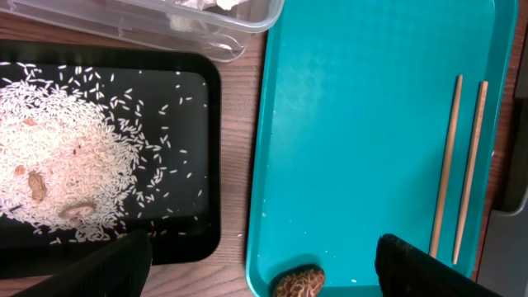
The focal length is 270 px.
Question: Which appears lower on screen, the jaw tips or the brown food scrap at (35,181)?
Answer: the jaw tips

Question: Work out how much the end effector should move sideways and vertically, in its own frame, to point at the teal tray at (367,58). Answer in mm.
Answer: right 116 millimeters, up 32 millimeters

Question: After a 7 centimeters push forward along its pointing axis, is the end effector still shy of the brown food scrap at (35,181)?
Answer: yes

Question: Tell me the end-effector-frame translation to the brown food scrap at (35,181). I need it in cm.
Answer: left 20.4 centimeters, down 5.7 centimeters, forward 12.8 centimeters

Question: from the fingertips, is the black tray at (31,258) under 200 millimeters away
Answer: no

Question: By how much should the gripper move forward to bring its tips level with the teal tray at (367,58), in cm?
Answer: 24.7 centimeters

